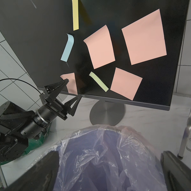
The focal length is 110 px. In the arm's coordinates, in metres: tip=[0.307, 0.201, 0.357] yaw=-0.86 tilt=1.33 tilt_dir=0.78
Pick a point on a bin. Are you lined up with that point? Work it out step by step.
Bin: at (92, 130)
Where the gripper would land, going straight down: (130, 184)
Offset right in the picture ≈ -0.055 m
Offset up in the picture ≈ 0.072 m
Picture right, in the arm's axes = (cos(yaw), sin(yaw)) = (cos(-0.86), sin(-0.86)) = (0.652, -0.758)
Picture up, in the arm's axes = (-sin(yaw), cos(yaw)) = (0.758, 0.652)
Move = offset right × picture right + offset up × picture up = -0.055 × (0.652, -0.758) + 0.072 × (0.758, 0.652) = (0.019, 0.089) m
Target = tip + move = (0.307, 0.201) + (0.019, 0.089) = (0.326, 0.290) m
Length of the move = √(0.019² + 0.089²) = 0.091 m
Lined up (within 0.02 m)? 0.091 ≥ 0.02, so no
